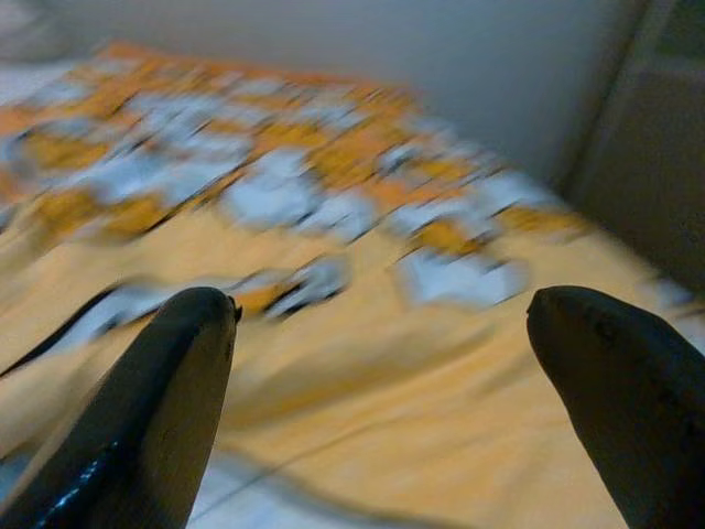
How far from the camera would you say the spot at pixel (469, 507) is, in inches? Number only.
9.3
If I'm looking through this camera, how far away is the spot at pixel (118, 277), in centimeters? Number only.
34.1
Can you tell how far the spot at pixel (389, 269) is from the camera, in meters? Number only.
0.414
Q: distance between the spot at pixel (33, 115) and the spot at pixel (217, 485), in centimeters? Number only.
68.0
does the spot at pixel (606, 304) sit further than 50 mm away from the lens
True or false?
True.
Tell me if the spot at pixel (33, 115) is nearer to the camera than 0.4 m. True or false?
False.
